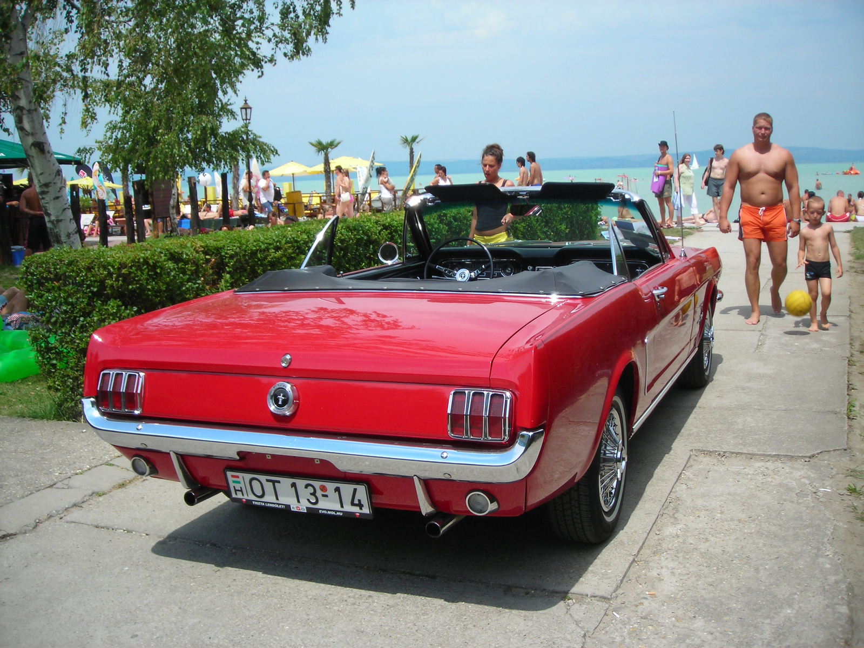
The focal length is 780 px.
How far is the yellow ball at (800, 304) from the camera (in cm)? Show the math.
Endpoints: (784, 302), (812, 302)
Physical size ≈ 24.7 cm
Size in pixels = 812 - 784 = 28 px
Distance = focal length × physical size / size in pixels = 780 × 24.7 / 28 = 688.1 cm
